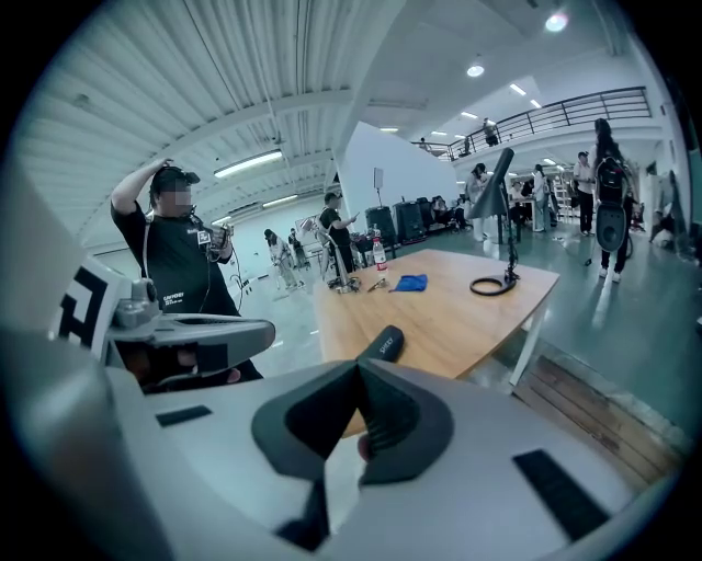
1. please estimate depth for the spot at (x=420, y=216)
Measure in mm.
3997
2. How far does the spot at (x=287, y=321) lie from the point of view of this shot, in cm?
268.4
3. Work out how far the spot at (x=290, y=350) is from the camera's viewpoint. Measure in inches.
77.1
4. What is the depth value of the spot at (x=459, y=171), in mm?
4677
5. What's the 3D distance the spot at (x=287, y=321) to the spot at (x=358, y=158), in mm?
3829
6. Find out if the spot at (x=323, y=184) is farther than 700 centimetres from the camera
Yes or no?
No.
